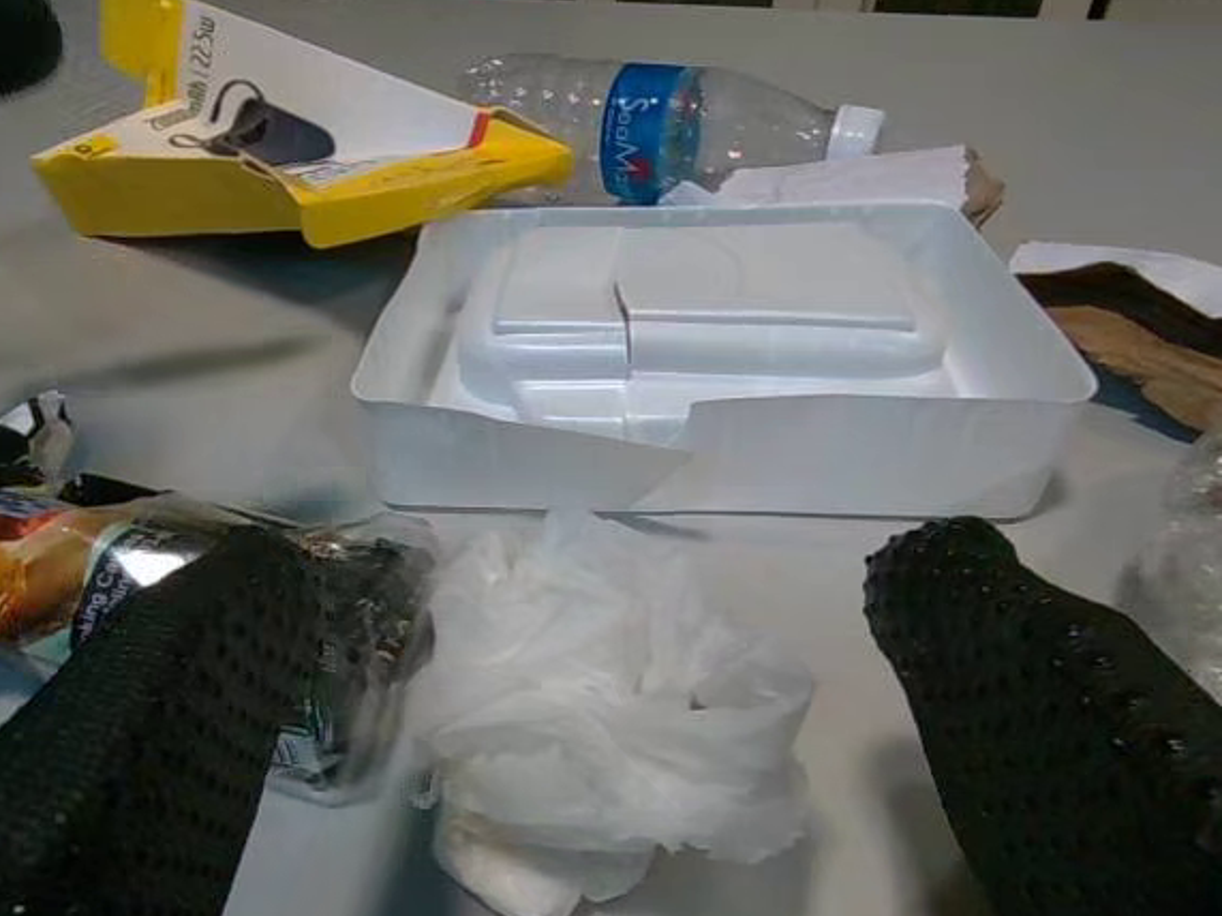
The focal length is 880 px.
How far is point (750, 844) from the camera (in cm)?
10.8
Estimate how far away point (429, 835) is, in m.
0.132
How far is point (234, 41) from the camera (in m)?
0.310
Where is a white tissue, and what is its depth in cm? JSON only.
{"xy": [596, 724], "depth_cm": 11.0}
